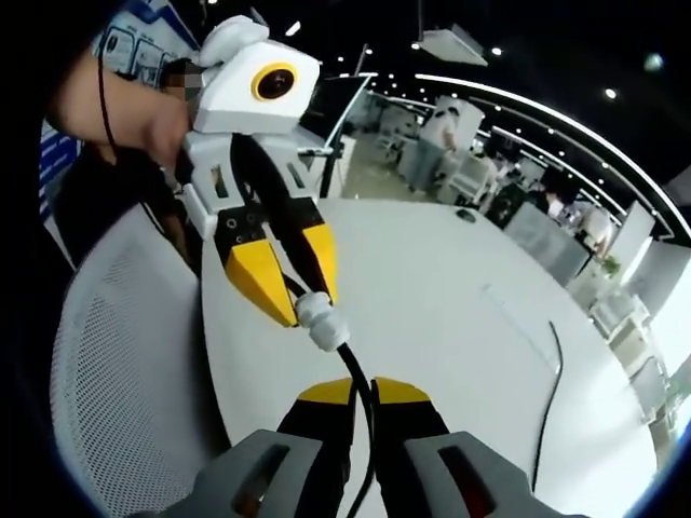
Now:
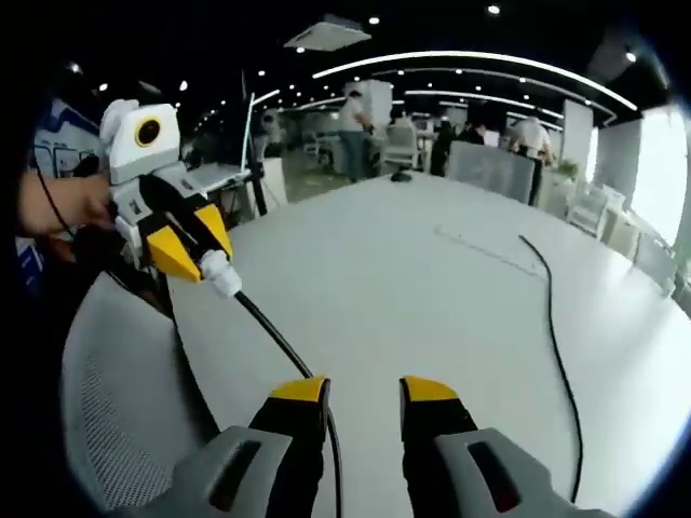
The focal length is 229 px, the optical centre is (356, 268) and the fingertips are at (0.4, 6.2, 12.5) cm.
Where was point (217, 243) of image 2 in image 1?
[322, 283]
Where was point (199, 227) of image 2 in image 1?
[305, 255]
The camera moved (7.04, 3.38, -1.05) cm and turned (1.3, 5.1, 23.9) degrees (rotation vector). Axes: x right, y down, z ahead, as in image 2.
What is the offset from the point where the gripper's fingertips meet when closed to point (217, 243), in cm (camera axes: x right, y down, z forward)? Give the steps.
Same point in image 1: (322, 283)
Lens distortion: too large to triangulate
Estimated depth ≈ 14.0 cm
Right of the camera ≈ -9.8 cm
Down from the camera ≈ -1.8 cm
Offset = (right, down, depth) - fingertips = (-9.8, -1.8, 14.0) - (0.4, 6.2, 12.5) = (-10.2, -8.0, 1.5) cm
Would the fingertips close on that exact spot? no
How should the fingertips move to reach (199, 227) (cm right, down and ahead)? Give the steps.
Same point in image 1: (305, 255)
Lens distortion: too large to triangulate
Estimated depth ≈ 14.0 cm
Right of the camera ≈ -11.7 cm
Down from the camera ≈ -3.1 cm
Offset = (right, down, depth) - fingertips = (-11.7, -3.1, 14.0) - (0.4, 6.2, 12.5) = (-12.1, -9.3, 1.5) cm
Would the fingertips close on that exact spot? no
